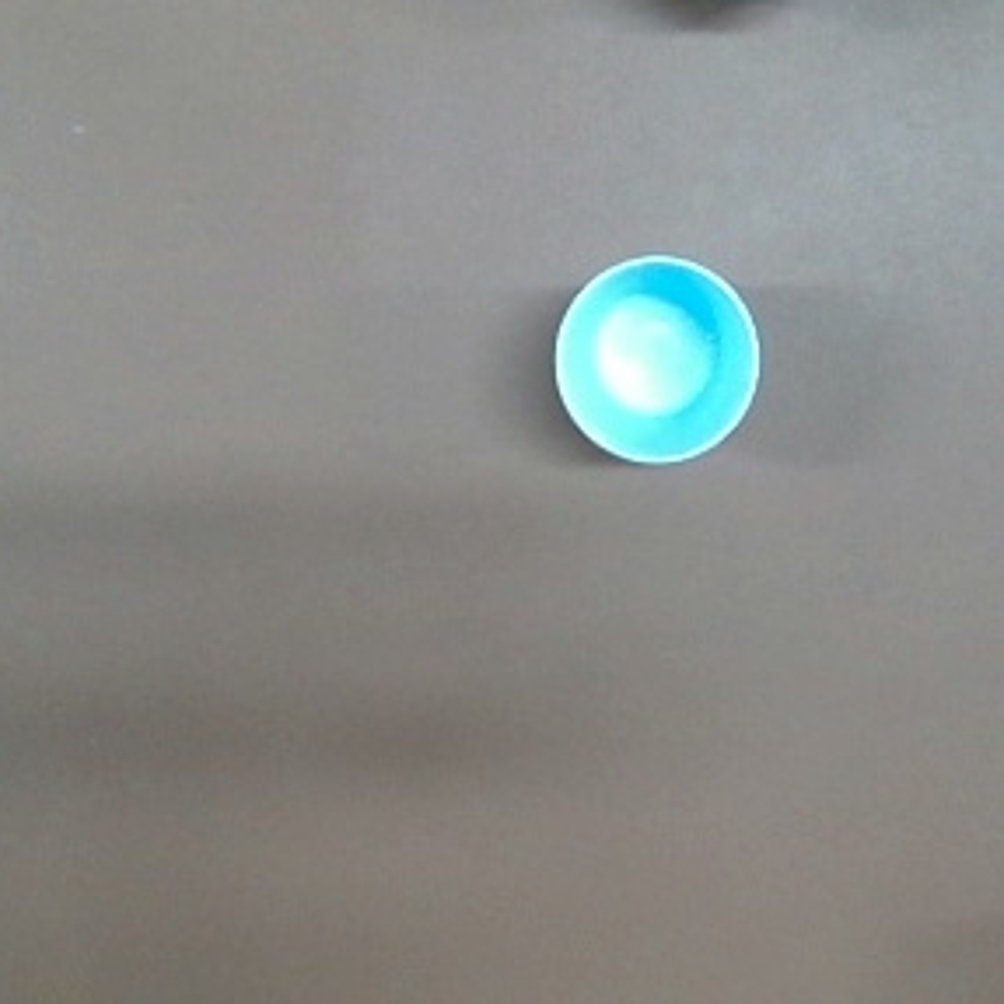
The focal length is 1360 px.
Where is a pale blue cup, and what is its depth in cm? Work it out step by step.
Position in the image: (659, 337)
Edges: (657, 257), (657, 463)
Size in the image = 463 − 257 = 206 px
True size ≈ 8.7 cm
Distance = focal length × true size / size in the image = 1360 × 8.7 / 206 = 57.4 cm
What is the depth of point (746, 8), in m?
0.56
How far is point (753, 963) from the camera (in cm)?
66.0
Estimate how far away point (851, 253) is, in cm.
58.4
